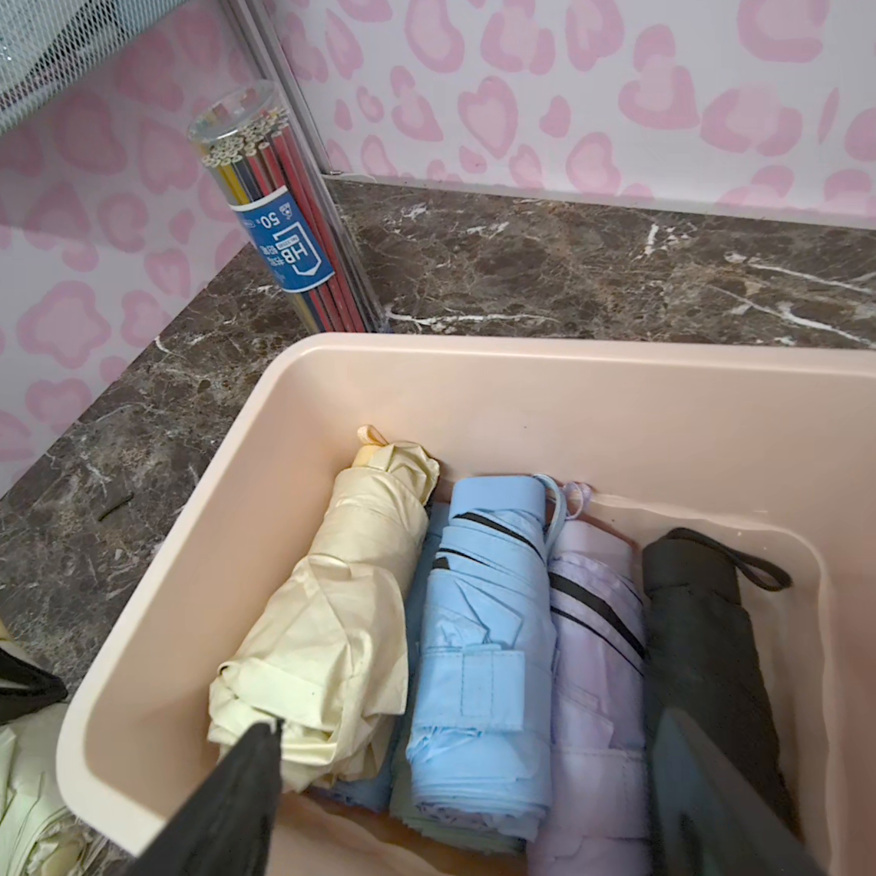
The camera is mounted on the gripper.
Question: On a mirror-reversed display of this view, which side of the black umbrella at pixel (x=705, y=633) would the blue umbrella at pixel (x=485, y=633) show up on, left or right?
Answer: Right.

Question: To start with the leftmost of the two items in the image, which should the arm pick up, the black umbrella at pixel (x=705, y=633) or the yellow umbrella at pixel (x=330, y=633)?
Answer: The yellow umbrella.

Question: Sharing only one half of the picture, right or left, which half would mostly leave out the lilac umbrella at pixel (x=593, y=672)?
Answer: Left.

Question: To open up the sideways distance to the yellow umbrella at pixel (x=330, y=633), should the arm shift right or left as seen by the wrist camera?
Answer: Right.

